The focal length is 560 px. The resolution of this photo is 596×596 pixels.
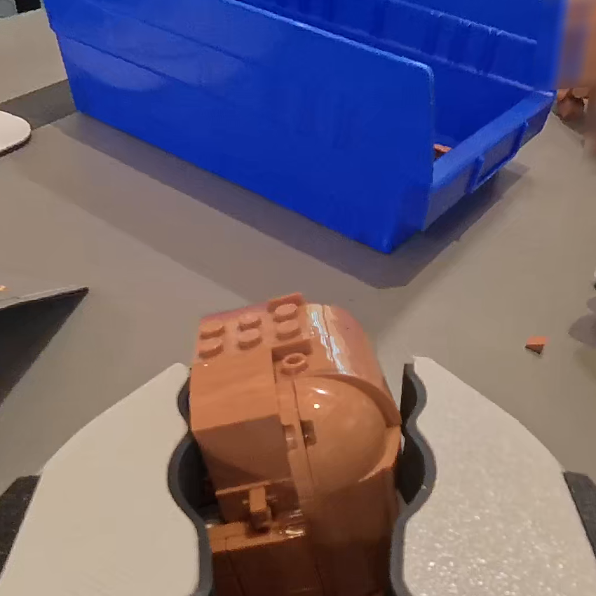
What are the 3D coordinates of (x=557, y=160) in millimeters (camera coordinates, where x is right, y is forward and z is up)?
(206, 478, 100)

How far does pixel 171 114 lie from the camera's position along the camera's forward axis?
1.269 ft

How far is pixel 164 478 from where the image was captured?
87 millimetres

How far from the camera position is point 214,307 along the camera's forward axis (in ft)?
0.93

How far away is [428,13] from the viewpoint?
46.3 cm

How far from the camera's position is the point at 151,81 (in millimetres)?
383

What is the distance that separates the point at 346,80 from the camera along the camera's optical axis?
0.972 ft

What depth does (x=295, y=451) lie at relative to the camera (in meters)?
0.10

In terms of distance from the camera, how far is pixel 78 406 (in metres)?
0.22

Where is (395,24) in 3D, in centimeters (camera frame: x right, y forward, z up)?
(7.5, 48.2, 19.8)

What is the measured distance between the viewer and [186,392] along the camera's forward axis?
11.2 cm

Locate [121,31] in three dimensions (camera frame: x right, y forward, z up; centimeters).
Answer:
(-10.4, 37.6, 15.0)
